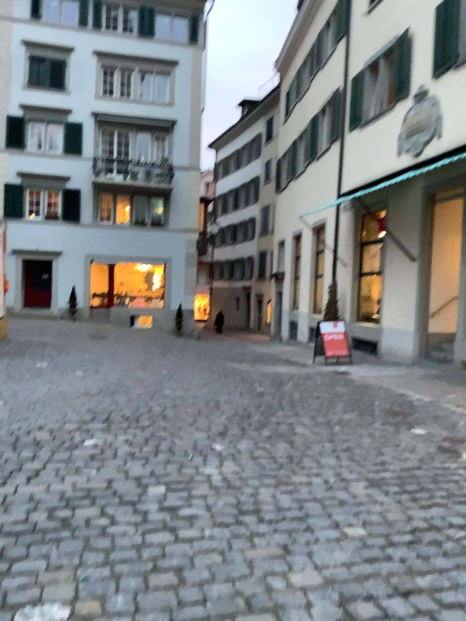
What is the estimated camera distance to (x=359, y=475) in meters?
4.04

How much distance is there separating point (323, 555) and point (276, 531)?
0.34 metres

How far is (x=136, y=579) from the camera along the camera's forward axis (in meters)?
2.35

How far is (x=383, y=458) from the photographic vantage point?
14.9 ft

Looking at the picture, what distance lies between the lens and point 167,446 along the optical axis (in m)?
4.48

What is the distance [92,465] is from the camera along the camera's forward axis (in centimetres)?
385

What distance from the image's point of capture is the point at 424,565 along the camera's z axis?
2.63m

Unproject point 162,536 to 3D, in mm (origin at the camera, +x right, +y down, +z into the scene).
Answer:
(-377, 1261, 2787)

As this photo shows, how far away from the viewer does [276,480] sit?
3818 millimetres

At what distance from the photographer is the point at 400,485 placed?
12.6ft

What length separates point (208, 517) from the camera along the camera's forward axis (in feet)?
10.1

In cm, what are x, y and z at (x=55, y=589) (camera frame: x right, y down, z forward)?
(-77, 124, 223)

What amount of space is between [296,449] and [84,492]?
2.07m

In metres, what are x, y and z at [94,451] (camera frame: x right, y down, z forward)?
(-1.12, 1.21, 4.20)
